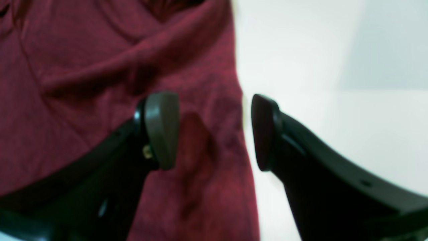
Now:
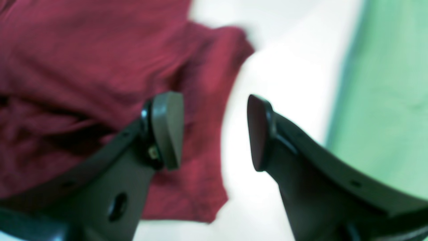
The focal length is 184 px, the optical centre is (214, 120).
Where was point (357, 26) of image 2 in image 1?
out of view
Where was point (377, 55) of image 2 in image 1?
out of view
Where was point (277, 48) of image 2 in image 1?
out of view
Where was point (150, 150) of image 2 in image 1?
on the gripper
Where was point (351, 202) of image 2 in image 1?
on the gripper
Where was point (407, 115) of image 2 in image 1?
out of view
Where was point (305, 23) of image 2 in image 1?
out of view
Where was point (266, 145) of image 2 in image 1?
on the gripper
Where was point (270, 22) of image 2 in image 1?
out of view
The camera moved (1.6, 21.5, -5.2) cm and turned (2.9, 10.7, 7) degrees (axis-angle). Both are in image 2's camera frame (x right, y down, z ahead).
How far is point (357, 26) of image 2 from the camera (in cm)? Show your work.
In image 1: out of view, so can't triangulate
Depth by eye ≈ 22.6 cm
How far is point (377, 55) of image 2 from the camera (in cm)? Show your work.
In image 1: out of view, so can't triangulate
Depth by eye ≈ 23.1 cm
